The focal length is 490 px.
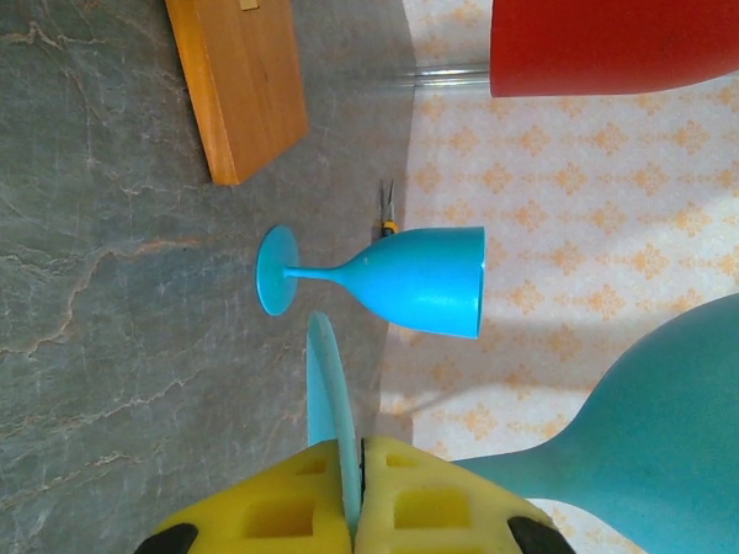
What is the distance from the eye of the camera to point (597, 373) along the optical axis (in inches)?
30.23

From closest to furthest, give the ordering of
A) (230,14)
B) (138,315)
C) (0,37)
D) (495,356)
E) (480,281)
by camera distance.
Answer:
(0,37) < (138,315) < (230,14) < (480,281) < (495,356)

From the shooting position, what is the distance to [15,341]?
0.187 metres

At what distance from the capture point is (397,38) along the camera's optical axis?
29.75 inches

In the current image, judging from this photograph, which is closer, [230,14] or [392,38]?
[230,14]

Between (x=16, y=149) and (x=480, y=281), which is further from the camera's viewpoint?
(x=480, y=281)

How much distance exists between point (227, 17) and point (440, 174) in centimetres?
66.8

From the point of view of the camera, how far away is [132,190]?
24.3 cm

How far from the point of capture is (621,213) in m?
0.813

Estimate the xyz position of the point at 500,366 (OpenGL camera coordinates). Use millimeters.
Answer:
(218, -149, -806)

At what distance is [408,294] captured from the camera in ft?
1.120

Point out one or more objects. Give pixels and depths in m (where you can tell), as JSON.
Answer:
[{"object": "blue wine glass", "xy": [397, 280]}, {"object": "bowl", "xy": [674, 443], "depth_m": 0.109}]

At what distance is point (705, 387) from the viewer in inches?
4.34

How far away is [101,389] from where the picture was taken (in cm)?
23.0

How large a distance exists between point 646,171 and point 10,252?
0.890m

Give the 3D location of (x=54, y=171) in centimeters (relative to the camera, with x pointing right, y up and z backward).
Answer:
(-13.2, 4.4, -20.0)

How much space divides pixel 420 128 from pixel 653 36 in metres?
0.837

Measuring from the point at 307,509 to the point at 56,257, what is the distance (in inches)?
7.34
